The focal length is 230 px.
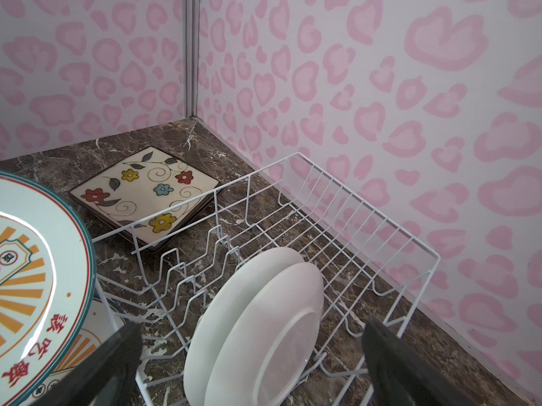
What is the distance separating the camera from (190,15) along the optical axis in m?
0.62

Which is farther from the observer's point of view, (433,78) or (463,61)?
(433,78)

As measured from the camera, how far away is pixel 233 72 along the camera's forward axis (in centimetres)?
62.2

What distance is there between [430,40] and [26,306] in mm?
577

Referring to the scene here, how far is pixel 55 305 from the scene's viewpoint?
18.4cm

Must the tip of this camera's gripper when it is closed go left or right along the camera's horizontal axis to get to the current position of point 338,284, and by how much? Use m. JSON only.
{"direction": "right", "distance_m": 0.139}

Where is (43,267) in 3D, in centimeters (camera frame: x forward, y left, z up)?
(19.2, 21.2, -5.6)

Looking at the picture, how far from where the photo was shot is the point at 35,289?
0.608ft

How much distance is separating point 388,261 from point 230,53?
2.025ft

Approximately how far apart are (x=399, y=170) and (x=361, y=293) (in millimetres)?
231

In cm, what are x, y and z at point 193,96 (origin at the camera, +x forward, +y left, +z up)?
(76.0, 26.8, 33.9)

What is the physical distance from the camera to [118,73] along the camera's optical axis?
58.4cm

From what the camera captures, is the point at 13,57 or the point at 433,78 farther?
the point at 13,57

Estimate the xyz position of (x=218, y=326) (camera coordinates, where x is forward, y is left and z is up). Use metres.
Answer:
(0.204, 0.049, -0.106)

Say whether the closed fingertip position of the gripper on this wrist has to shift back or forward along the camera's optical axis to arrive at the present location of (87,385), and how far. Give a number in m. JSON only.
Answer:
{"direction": "back", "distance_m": 0.035}

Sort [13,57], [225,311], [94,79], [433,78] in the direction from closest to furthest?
[225,311]
[433,78]
[13,57]
[94,79]

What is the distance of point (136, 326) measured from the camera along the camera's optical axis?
87mm

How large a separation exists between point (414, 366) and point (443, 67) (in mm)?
430

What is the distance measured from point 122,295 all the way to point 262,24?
23.23 inches

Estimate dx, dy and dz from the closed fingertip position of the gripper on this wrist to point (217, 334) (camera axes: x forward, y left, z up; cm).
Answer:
(10.8, 4.1, -6.1)

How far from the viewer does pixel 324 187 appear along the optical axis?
0.56m

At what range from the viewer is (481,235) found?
408mm

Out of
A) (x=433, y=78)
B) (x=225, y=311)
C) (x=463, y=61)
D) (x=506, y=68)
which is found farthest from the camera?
(x=433, y=78)

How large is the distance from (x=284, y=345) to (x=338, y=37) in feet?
1.58

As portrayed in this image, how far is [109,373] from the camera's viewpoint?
0.229 ft

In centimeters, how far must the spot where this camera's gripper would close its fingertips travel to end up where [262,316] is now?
12.8
